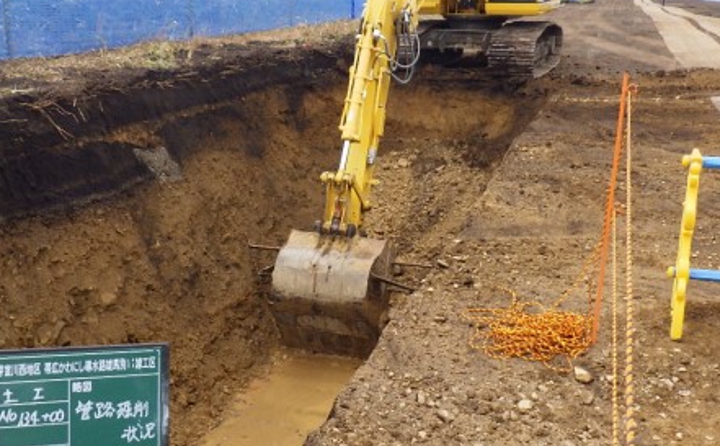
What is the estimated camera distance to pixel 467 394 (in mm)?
5318

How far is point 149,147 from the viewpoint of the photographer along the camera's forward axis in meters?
9.57

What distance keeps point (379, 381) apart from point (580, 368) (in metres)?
1.41

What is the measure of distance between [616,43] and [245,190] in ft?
64.8

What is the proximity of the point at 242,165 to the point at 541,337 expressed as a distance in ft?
20.2

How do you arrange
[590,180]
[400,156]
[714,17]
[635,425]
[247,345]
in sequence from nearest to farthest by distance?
[635,425], [247,345], [590,180], [400,156], [714,17]

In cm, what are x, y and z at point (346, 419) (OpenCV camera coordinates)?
(-8, 127, 515)

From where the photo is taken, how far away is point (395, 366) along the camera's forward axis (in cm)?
577

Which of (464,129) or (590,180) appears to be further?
(464,129)

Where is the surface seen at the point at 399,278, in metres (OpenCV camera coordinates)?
(0.41, 0.58, 8.32)

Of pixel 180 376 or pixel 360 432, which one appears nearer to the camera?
pixel 360 432

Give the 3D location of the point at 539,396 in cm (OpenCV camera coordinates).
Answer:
(120, 115, 525)

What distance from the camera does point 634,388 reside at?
17.2ft

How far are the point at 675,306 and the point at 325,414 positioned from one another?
3454 millimetres

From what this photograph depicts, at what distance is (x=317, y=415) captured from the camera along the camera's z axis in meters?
7.63

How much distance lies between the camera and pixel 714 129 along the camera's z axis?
12.7 m

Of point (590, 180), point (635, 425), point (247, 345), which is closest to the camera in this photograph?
point (635, 425)

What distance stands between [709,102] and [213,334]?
1091 centimetres

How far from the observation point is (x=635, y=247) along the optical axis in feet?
26.0

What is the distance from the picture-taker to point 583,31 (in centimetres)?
3085

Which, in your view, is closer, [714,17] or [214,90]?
[214,90]

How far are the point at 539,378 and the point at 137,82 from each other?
6757 millimetres

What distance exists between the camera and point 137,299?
26.5 feet
